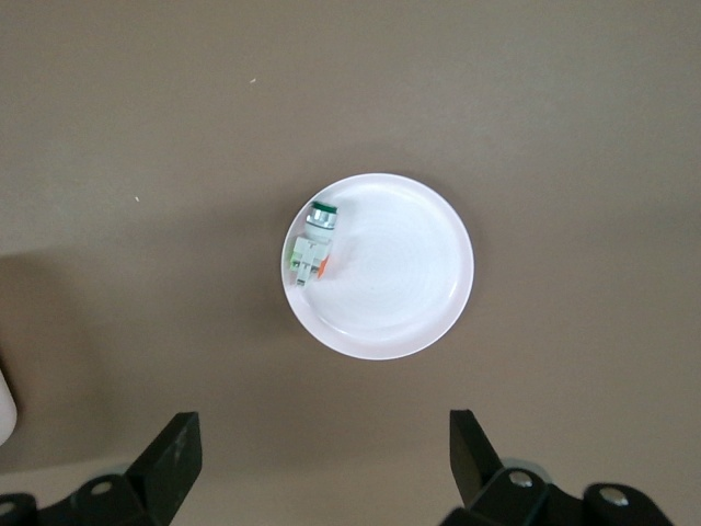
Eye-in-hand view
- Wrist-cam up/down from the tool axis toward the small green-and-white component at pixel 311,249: Up
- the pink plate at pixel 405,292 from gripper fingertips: 27 centimetres
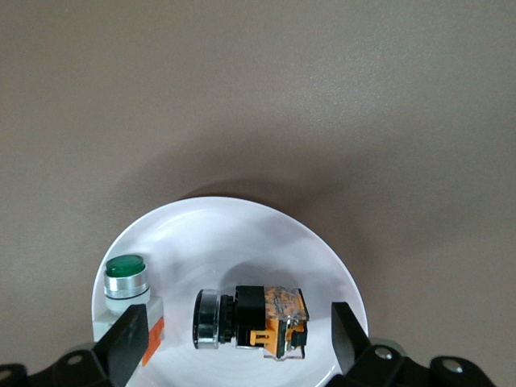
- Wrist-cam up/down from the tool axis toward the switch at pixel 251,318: Down
